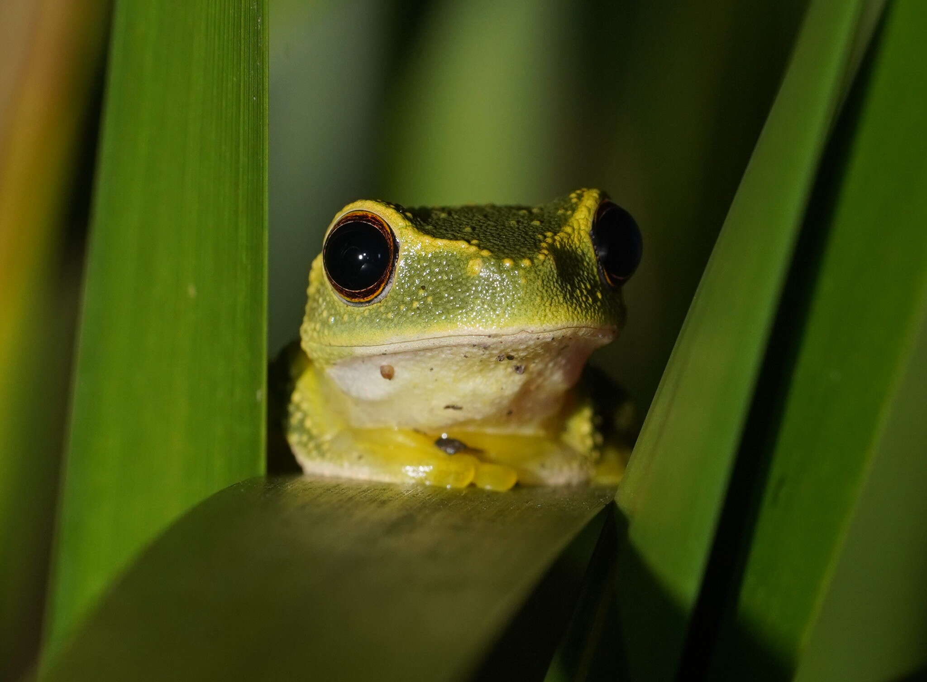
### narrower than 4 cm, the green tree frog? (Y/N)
Y

